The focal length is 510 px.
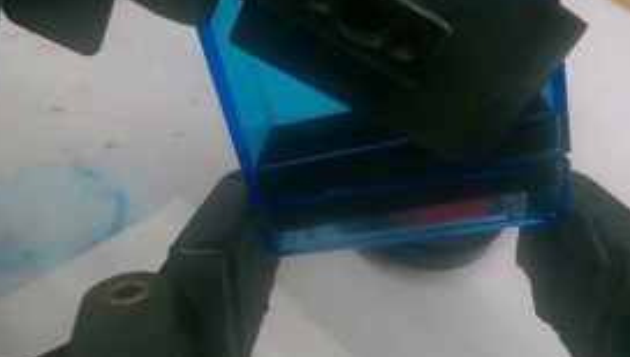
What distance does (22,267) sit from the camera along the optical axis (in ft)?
0.54

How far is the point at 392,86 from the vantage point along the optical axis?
0.208ft

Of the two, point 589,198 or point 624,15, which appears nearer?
point 589,198

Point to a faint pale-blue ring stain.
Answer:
(45, 216)

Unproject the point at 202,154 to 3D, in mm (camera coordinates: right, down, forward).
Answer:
(-44, -10, 206)

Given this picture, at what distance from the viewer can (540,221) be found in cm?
7.9

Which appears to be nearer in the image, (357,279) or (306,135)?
(306,135)

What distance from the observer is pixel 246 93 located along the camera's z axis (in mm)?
76

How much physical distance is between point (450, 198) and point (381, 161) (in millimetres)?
12

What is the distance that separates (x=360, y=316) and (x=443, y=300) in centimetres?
3.2

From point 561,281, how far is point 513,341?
99mm

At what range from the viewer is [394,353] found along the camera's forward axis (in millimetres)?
160

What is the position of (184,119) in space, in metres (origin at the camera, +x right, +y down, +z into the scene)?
(-0.054, -0.025, 0.218)

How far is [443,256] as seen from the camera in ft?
0.58

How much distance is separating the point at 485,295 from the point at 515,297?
12mm

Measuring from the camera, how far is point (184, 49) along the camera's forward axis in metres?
0.25

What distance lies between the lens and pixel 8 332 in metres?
0.15

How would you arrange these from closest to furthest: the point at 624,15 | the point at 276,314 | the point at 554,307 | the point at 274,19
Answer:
the point at 274,19
the point at 554,307
the point at 276,314
the point at 624,15
